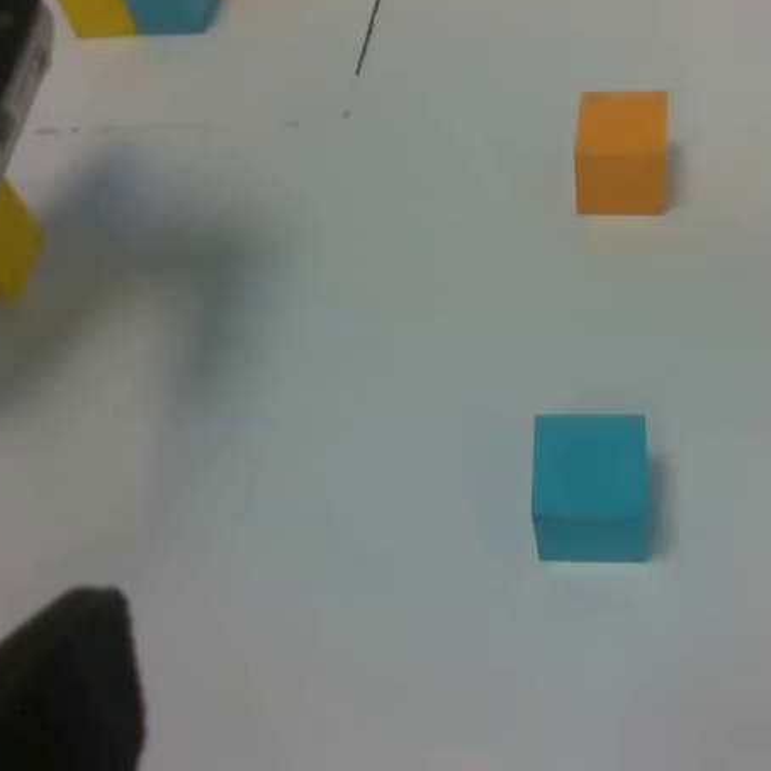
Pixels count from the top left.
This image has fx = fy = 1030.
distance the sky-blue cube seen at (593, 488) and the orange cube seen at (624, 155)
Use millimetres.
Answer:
Roughly 171 mm in a straight line.
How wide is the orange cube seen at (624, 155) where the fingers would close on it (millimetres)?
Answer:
Looks like 41 mm.
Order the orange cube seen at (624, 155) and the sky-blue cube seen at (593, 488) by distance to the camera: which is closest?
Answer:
Closer: the sky-blue cube
